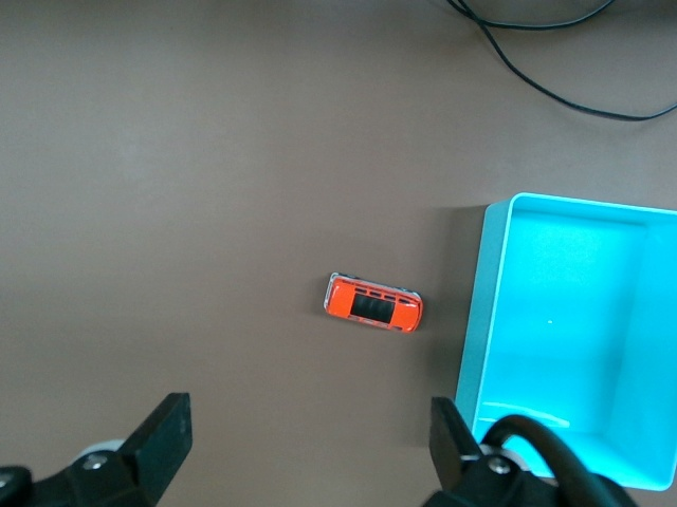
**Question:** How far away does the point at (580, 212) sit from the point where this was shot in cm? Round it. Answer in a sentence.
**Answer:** I'd say 50 cm.

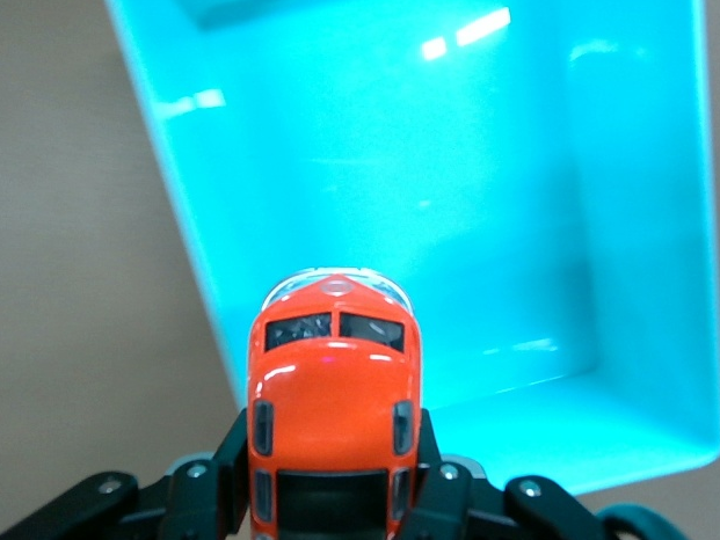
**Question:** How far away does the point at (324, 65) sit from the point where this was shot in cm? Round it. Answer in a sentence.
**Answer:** I'd say 29 cm.

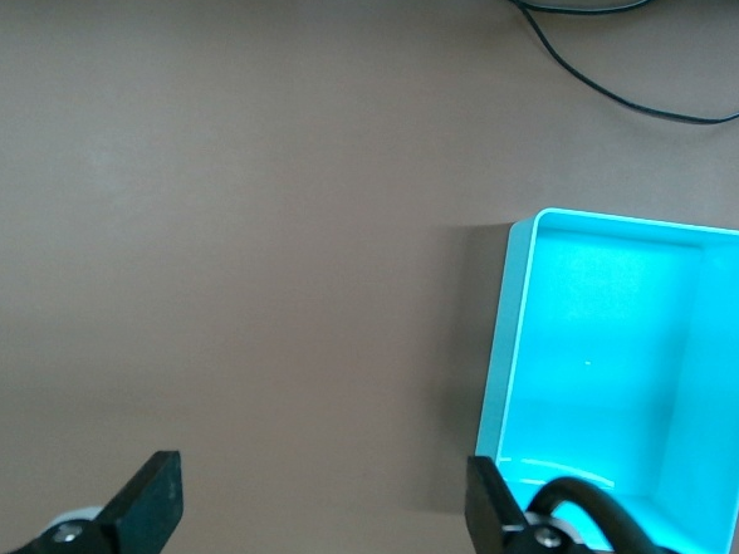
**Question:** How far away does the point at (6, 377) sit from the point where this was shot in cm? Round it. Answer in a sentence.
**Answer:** I'd say 54 cm.

